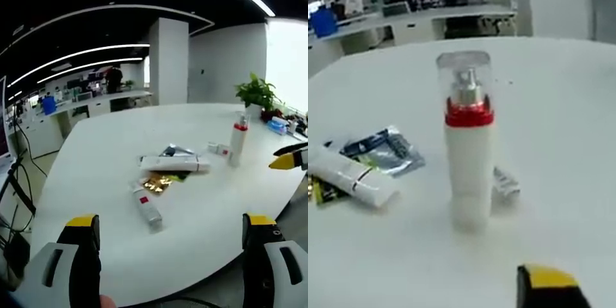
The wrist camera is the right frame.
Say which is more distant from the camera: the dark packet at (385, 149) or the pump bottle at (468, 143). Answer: The dark packet.
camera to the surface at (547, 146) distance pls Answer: 360 millimetres.
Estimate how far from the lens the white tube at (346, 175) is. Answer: 285 millimetres.
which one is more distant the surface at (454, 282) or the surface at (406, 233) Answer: The surface at (406, 233).
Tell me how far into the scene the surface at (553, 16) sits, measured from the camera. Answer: 2267 millimetres.
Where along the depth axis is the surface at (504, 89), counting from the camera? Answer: 534 millimetres.
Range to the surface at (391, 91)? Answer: 574 millimetres.
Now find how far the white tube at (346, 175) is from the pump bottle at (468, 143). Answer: 177 millimetres.
